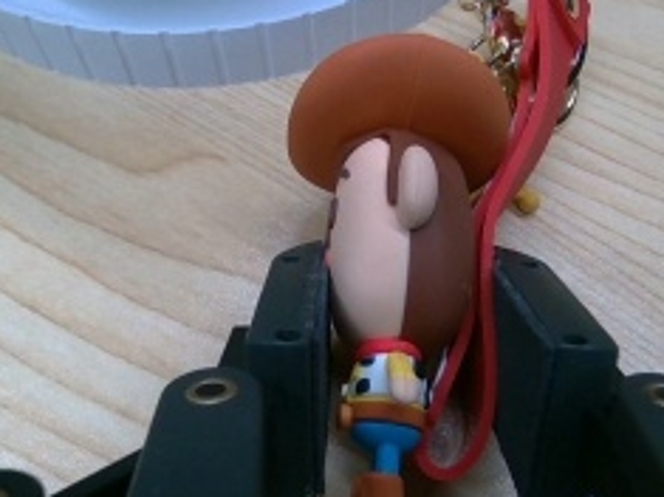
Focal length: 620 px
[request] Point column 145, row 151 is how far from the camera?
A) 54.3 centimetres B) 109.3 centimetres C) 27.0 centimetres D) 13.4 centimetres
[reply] D) 13.4 centimetres
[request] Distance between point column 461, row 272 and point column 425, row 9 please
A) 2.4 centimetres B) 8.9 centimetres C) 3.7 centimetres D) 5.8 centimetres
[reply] B) 8.9 centimetres
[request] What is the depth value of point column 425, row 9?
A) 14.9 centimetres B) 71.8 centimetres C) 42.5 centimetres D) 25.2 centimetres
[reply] A) 14.9 centimetres
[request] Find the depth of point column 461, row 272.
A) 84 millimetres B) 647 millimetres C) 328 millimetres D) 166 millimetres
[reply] A) 84 millimetres
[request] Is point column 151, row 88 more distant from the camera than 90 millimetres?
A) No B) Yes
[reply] B) Yes
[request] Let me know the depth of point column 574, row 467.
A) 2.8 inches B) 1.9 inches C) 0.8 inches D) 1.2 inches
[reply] A) 2.8 inches
